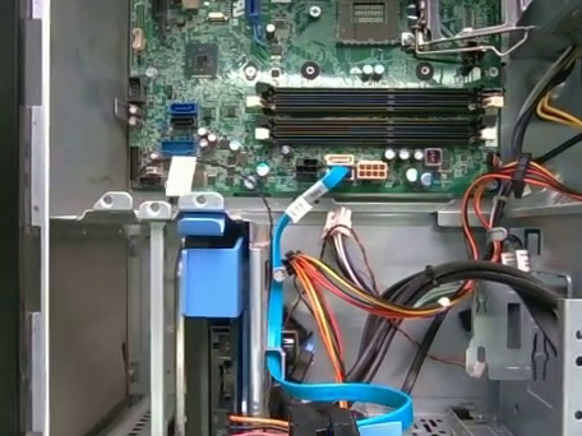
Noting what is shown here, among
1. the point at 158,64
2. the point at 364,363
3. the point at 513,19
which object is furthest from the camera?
the point at 158,64

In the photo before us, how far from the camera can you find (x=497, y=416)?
0.33 m

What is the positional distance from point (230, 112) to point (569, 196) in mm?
213

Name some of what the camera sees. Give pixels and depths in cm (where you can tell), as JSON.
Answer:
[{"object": "disk", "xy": [215, 374], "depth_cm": 19.7}, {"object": "flat blue data cable", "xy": [349, 392]}]

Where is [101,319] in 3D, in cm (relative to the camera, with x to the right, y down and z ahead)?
(-11.2, 6.0, 29.6)

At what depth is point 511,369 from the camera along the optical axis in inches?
11.30

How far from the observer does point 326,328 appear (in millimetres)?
275

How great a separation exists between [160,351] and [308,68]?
216 millimetres

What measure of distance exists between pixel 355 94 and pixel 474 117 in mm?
78

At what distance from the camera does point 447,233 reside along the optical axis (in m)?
0.34

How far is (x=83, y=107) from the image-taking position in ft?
0.91

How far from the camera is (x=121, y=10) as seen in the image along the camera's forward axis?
332 millimetres

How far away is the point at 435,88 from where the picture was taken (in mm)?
330

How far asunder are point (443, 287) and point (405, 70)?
0.471 feet

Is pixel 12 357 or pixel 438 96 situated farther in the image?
pixel 438 96

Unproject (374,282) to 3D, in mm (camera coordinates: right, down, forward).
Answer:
(55, 43, 331)

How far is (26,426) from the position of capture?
182mm
